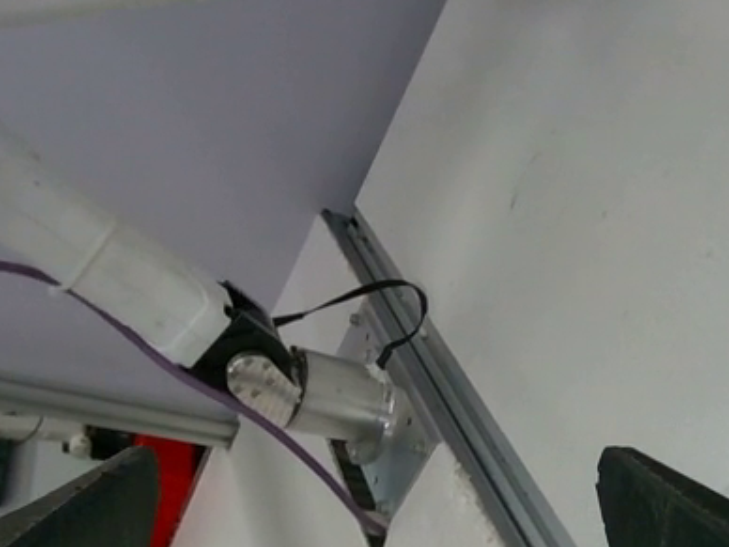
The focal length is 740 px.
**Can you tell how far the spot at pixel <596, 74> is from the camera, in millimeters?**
From the lens, the spot at pixel <596, 74> is about 479 millimeters away.

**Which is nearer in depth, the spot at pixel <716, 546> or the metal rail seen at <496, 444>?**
Comparing the spot at pixel <716, 546> and the metal rail seen at <496, 444>, the smaller distance from the camera belongs to the spot at pixel <716, 546>.

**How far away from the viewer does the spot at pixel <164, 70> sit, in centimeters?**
The distance from the camera to the spot at pixel <164, 70> is 74 centimeters.

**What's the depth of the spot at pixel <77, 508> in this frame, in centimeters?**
The spot at pixel <77, 508> appears at a camera distance of 11 centimeters.

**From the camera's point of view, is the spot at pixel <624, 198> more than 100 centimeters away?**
nope

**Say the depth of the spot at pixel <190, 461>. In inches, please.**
The spot at pixel <190, 461> sits 40 inches from the camera.

